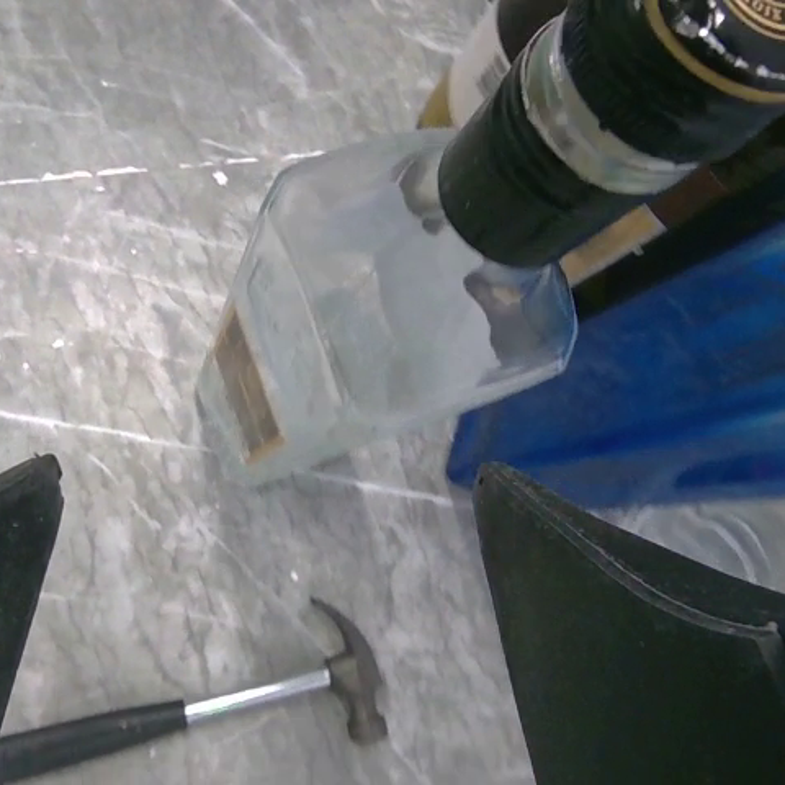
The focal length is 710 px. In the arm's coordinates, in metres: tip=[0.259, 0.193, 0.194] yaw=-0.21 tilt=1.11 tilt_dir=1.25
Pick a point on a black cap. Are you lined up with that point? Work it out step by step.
Black cap: pixel (723, 58)
Going straight down, the gripper lands at: (195, 519)
Gap right in the picture: about 0.034 m
Gap up in the picture: about 0.036 m
Picture right, in the arm's axes = (cos(yaw), sin(yaw)) = (cos(-0.21), sin(-0.21)) = (0.978, -0.208)
Picture up, in the arm's axes = (-sin(yaw), cos(yaw)) = (0.208, 0.978)
Move = gap right * picture right + gap up * picture up = 0.034 * (0.978, -0.208) + 0.036 * (0.208, 0.978) = (0.041, 0.028) m
Goal = tip + move = (0.259, 0.193) + (0.041, 0.028) = (0.300, 0.221) m
Distance to move = sqrt(0.041^2 + 0.028^2) = 0.050 m
Lined up (within 0.02 m)? 0.050 >= 0.02, so no
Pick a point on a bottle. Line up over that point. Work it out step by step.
Bottle: pixel (401, 318)
Going straight down, the gripper lands at: (195, 519)
Gap right in the picture: about 0.027 m
Gap up in the picture: about 0.032 m
Picture right, in the arm's axes = (cos(yaw), sin(yaw)) = (cos(-0.21), sin(-0.21)) = (0.978, -0.208)
Picture up, in the arm's axes = (-sin(yaw), cos(yaw)) = (0.208, 0.978)
Move = gap right * picture right + gap up * picture up = 0.027 * (0.978, -0.208) + 0.032 * (0.208, 0.978) = (0.033, 0.026) m
Goal = tip + move = (0.259, 0.193) + (0.033, 0.026) = (0.292, 0.219) m
Distance to move = sqrt(0.033^2 + 0.026^2) = 0.042 m
Already lined up (within 0.02 m)? 0.042 >= 0.02, so no
